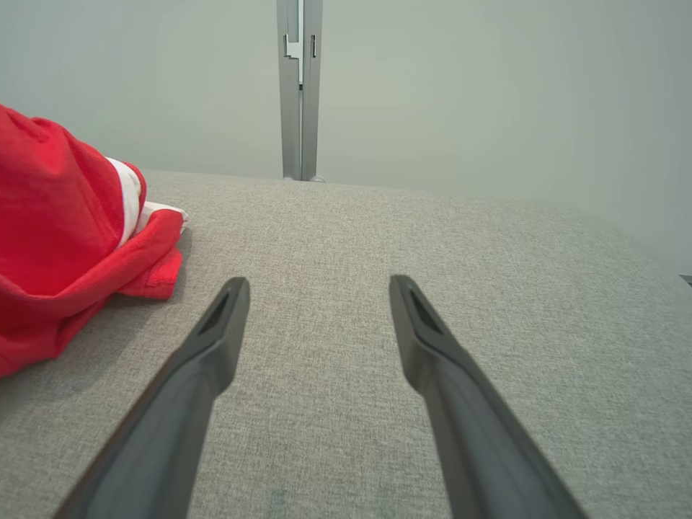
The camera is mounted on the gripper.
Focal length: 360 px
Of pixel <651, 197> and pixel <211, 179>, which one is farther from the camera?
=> pixel <651, 197>
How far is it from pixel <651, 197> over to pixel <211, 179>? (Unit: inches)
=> ~31.6 inches
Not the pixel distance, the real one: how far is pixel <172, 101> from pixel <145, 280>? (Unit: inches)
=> ~21.9 inches
